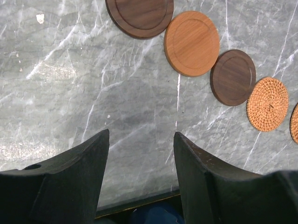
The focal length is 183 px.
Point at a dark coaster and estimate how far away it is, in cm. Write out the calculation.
Location: (140, 14)
Opposite edges: (112, 19), (171, 19)
Size in the image = 171 - 112 = 59 px
Real size: about 7.9 cm
Depth = focal length * real size / size in the image = 183 * 7.9 / 59 = 24.5 cm
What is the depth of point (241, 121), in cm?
31.7
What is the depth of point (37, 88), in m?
0.210
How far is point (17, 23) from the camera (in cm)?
19.5
